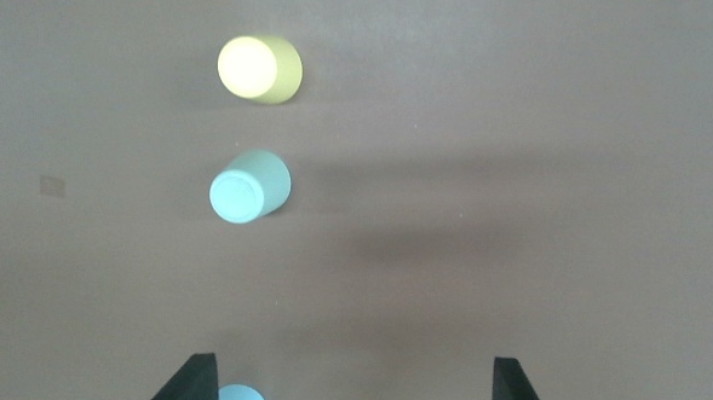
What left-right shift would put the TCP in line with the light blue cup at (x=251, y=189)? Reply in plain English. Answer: It comes to 126 mm to the left.
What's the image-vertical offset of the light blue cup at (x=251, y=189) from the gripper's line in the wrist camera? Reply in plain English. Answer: A correction of 32 mm up.
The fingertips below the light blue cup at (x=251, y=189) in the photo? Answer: Yes.
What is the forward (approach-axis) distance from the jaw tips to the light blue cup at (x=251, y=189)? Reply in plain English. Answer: 314 mm along the approach axis.
